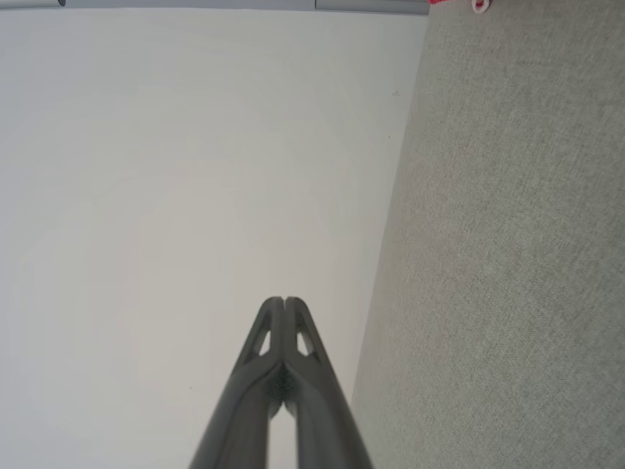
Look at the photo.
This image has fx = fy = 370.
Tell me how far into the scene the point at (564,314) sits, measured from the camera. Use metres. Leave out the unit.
0.164
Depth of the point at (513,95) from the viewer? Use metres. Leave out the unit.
0.203
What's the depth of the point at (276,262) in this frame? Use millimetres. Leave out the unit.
649
